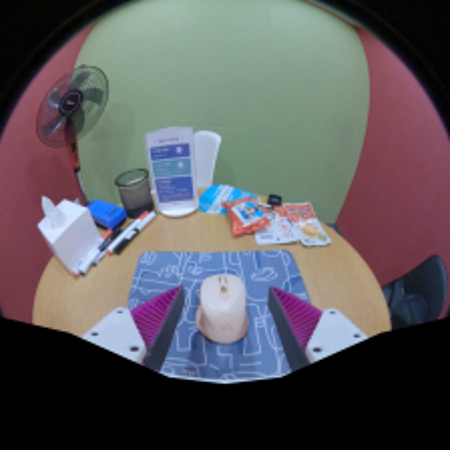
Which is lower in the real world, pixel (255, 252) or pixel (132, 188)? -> pixel (255, 252)
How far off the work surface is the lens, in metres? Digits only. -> 0.261
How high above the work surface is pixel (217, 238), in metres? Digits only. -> 0.000
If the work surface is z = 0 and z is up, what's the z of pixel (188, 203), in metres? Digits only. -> 0.025
